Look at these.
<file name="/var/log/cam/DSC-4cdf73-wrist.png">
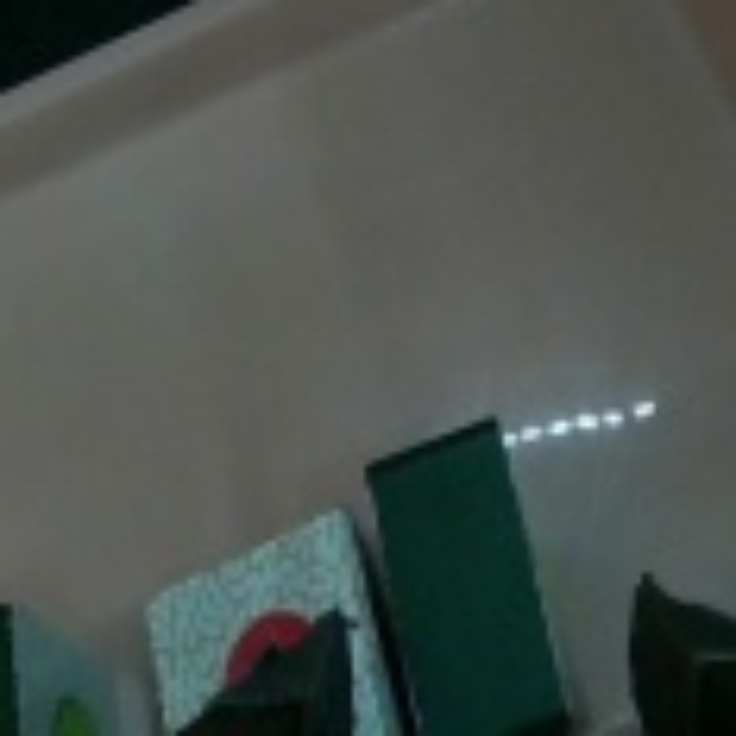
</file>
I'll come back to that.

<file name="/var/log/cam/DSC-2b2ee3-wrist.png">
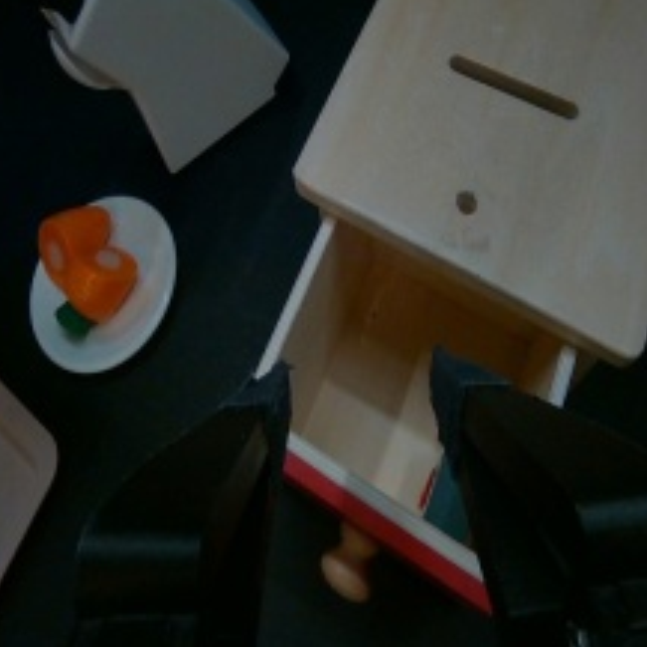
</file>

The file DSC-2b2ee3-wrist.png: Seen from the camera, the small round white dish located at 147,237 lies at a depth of 13.1 in.
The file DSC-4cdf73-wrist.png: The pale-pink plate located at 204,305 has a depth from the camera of 8.8 in.
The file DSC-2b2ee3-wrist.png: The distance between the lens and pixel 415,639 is 10.3 in.
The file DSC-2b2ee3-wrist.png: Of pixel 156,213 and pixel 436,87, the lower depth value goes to pixel 436,87.
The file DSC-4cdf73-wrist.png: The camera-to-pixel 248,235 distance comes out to 8.9 in.
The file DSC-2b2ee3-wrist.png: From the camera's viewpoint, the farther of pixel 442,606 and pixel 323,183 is pixel 442,606.
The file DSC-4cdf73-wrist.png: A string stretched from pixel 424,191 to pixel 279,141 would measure 1.4 in.
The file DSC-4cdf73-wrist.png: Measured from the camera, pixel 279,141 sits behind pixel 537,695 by 3.4 in.
